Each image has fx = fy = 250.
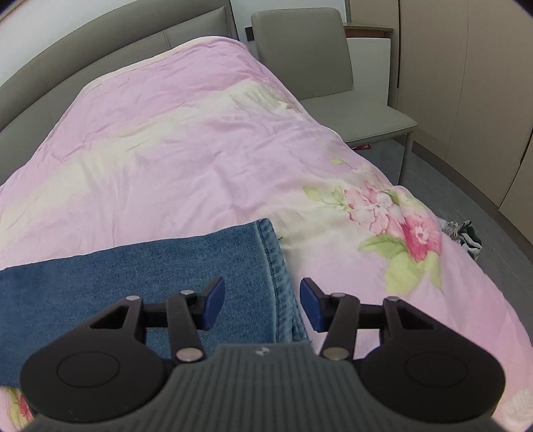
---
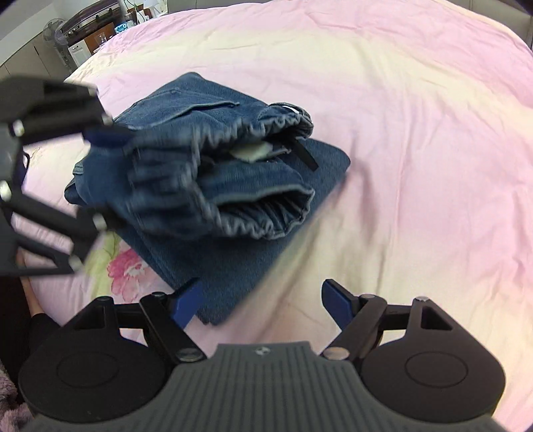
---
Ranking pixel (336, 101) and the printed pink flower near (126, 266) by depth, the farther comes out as pixel (336, 101).
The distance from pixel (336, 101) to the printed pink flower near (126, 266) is 36.8 centimetres.
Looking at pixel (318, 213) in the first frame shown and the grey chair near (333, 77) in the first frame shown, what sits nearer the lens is pixel (318, 213) in the first frame shown.
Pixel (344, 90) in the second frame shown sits 35.3 centimetres from the camera.
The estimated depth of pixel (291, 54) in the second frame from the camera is 43.8 centimetres.
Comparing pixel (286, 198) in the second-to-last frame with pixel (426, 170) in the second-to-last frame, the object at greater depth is pixel (426, 170) in the second-to-last frame.
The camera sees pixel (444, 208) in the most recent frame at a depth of 22.6 centimetres.
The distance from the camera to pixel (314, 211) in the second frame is 24.5 centimetres.
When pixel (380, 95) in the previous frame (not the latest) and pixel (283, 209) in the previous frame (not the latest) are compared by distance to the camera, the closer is pixel (283, 209) in the previous frame (not the latest).
